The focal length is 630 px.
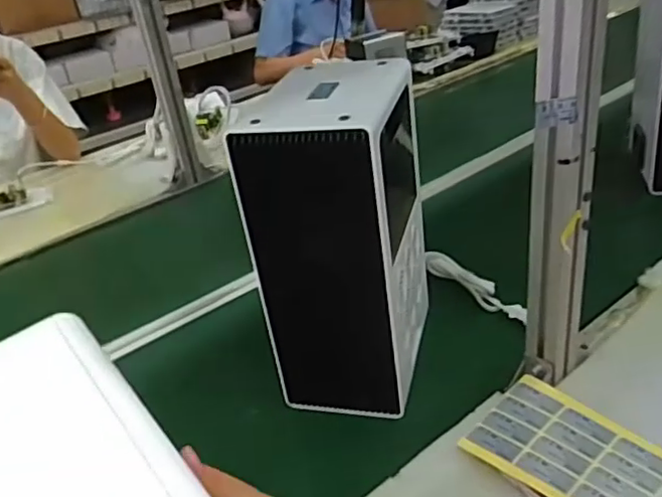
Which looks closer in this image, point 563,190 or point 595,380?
point 563,190

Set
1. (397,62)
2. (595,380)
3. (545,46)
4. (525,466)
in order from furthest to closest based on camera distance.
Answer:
1. (595,380)
2. (397,62)
3. (525,466)
4. (545,46)

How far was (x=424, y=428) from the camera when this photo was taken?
2.300 ft

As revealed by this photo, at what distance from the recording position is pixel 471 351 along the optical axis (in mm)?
889

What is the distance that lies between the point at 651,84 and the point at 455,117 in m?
0.664

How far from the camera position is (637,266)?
86.9 centimetres

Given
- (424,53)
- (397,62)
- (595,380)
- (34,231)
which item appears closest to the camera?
(397,62)

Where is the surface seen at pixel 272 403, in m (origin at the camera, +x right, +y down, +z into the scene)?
(-0.069, 0.181, 0.730)

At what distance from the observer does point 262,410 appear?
0.729 m

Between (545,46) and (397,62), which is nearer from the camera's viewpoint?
(545,46)

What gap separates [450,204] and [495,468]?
19.37 inches

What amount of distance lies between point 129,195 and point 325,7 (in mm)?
1009

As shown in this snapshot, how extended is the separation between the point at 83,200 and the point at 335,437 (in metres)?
0.895

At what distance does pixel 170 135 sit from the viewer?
1.288m

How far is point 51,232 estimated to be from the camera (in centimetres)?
130.9

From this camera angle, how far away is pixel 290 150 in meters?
0.564

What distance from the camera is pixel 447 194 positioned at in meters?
1.010

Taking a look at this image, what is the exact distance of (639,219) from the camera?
100.4cm

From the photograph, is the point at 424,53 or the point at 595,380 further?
the point at 424,53

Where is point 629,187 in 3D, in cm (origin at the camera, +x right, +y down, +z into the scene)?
(52.0, -10.6, 109.4)

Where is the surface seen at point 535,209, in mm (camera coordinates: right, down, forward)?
(202, -38, 619)

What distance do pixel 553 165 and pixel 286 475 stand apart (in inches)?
17.26

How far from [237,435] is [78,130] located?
1.186 metres
